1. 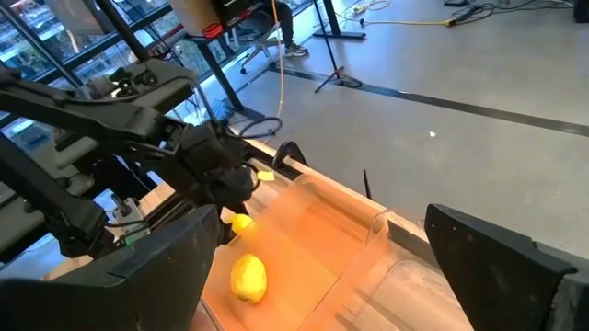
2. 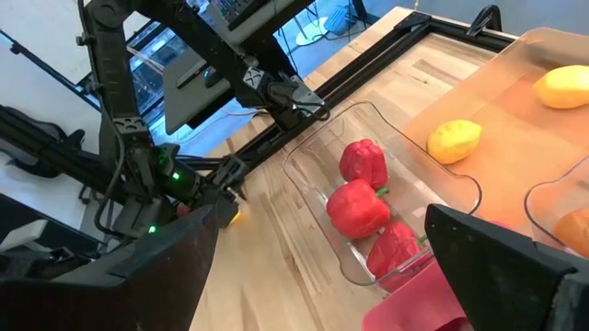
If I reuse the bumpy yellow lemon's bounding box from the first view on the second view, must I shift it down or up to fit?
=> up
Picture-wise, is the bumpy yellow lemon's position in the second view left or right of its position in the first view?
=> right
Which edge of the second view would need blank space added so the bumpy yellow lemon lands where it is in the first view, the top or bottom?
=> top
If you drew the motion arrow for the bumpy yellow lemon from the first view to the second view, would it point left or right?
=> right
